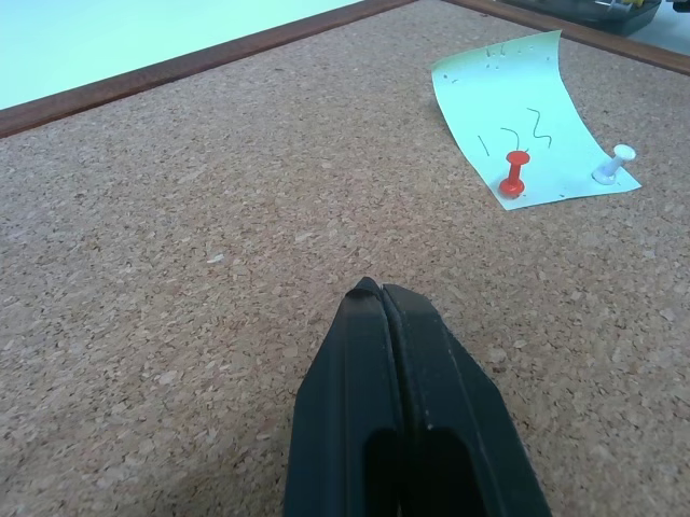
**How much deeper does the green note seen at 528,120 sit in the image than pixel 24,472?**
0.09 m

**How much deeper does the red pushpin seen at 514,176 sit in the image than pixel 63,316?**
0.03 m

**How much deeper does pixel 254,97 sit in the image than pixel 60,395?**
0.09 m

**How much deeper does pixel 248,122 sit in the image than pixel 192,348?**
0.07 m

